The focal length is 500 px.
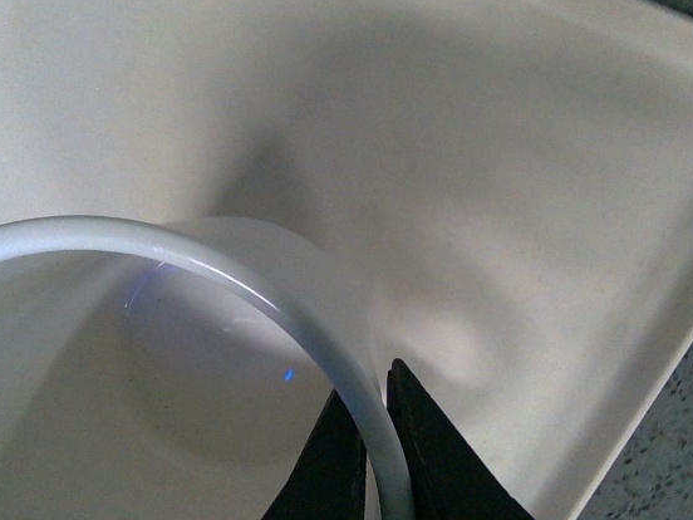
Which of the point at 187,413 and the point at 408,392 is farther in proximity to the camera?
the point at 187,413

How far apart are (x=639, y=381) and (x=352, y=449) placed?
0.128 metres

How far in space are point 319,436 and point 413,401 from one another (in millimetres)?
17

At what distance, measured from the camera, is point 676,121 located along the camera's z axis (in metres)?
0.163

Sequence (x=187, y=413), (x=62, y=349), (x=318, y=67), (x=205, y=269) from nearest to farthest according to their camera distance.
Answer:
(x=205, y=269) < (x=62, y=349) < (x=187, y=413) < (x=318, y=67)

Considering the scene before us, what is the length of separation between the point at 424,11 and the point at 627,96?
2.91 inches

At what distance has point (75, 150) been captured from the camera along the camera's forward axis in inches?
7.72

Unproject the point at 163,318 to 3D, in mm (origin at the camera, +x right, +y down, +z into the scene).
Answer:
(-60, 19, 162)

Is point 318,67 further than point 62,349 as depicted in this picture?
Yes

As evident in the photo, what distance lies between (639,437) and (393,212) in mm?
109

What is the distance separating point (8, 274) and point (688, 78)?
19.6 centimetres

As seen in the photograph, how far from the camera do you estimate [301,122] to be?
183 mm

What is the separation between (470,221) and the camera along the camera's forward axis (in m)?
0.172

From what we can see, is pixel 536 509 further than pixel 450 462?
Yes

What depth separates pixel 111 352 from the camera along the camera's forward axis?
0.499ft

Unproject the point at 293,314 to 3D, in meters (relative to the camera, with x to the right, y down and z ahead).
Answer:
(-0.007, 0.007, 0.068)

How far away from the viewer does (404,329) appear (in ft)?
0.570

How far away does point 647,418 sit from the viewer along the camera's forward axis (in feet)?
0.531

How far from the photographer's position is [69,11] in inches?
7.86

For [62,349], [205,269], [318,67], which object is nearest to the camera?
[205,269]

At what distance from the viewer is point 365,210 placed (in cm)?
17.8

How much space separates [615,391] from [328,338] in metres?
0.133

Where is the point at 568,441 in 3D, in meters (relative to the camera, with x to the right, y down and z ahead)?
(0.073, 0.060, 0.164)
